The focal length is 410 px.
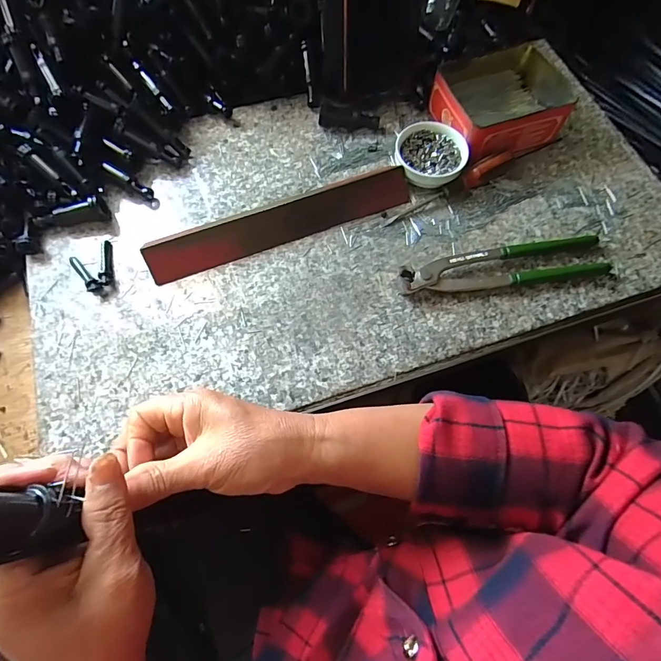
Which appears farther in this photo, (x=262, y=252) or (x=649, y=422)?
(x=649, y=422)

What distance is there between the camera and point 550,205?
42.2cm

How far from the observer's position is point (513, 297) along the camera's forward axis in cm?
37.9

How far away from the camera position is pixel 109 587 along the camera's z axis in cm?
18.5

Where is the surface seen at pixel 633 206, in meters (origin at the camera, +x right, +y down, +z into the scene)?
(0.317, -0.130, 0.424)

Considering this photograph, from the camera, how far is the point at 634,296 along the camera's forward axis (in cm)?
38.6

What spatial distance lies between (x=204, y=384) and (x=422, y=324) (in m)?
0.20

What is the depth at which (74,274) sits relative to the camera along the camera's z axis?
0.38 metres

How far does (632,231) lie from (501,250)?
0.15m

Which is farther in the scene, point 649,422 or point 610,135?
point 649,422

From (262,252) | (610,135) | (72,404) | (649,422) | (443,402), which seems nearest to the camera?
(443,402)

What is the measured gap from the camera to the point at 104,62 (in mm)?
422

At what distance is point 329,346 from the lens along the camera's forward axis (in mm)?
357

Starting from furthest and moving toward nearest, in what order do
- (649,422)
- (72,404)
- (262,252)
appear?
(649,422), (262,252), (72,404)

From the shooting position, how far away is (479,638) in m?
0.21

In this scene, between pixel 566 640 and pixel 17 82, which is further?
pixel 17 82

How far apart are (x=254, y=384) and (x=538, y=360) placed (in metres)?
0.70

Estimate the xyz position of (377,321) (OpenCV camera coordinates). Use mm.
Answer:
(43, -8, 367)

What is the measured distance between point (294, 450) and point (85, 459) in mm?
187

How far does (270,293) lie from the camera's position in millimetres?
377

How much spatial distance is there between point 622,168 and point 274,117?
39.0 cm

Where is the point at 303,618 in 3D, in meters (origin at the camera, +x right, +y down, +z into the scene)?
(-0.025, 0.272, 0.383)

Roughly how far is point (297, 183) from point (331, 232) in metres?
0.07
